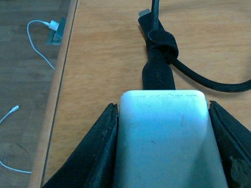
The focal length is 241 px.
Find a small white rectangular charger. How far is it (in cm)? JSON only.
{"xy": [164, 159], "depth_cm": 7.9}
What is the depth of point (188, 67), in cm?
14.5
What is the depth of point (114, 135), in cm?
8.4
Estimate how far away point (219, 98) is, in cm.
12.8
